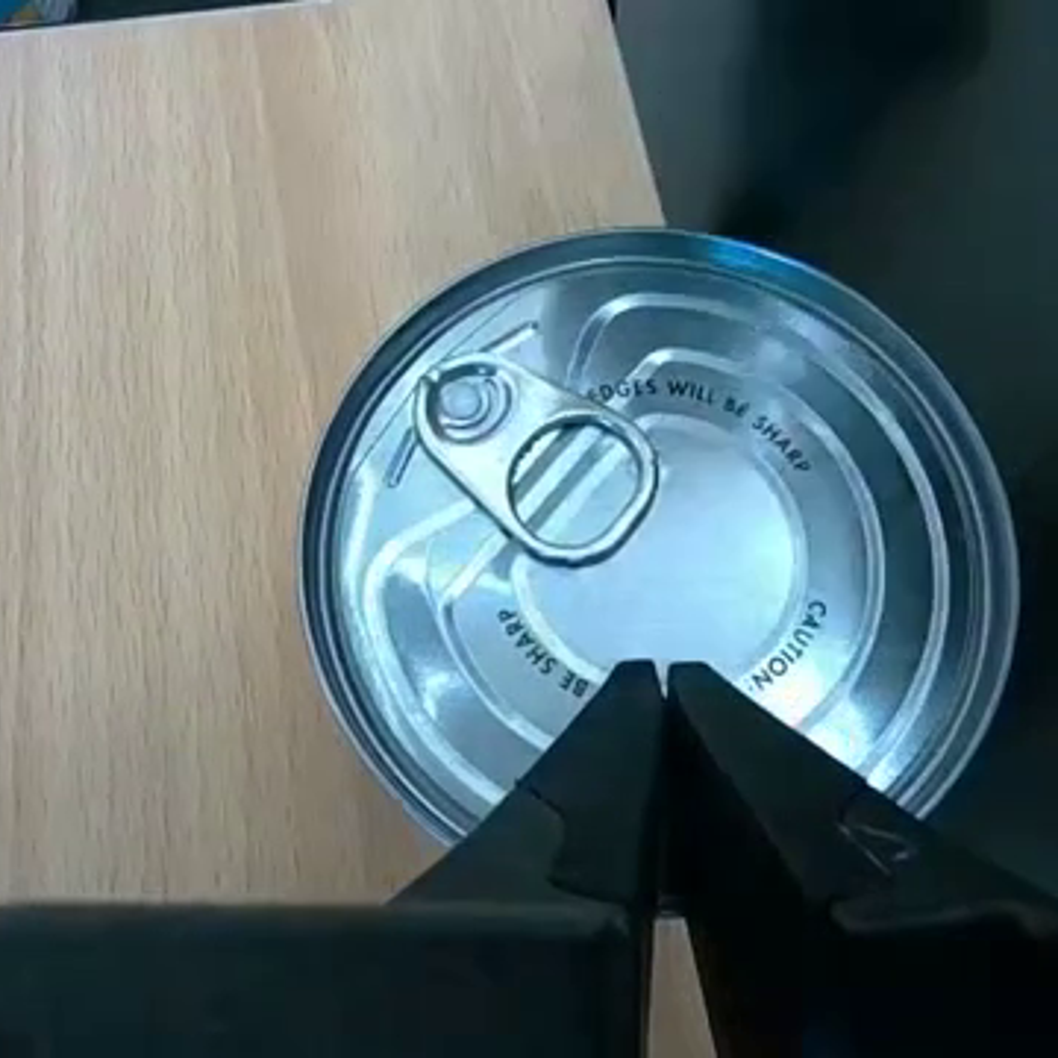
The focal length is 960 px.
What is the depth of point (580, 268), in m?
0.127
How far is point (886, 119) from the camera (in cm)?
20.7
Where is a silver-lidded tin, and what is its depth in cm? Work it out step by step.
Pixel: (656, 530)
Edges: (304, 550), (1005, 506)
Apparent size = sqrt((1005 - 304)**2 + (550 - 506)**2) = 702 px
Actual size ~ 9.2 cm
Distance = focal length * actual size / apparent size = 960 * 9.2 / 702 = 12.6 cm
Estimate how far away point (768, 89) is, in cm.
20.8
